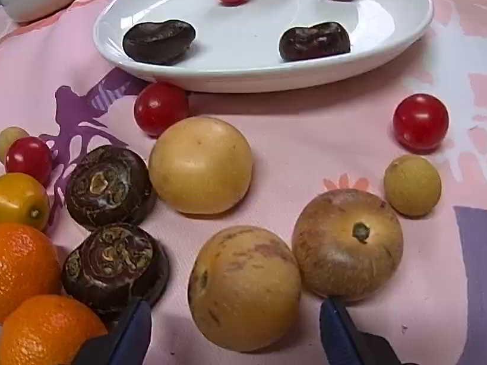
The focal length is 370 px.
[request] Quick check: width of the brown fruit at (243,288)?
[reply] 0.037 metres
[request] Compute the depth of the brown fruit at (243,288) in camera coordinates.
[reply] 0.105 metres
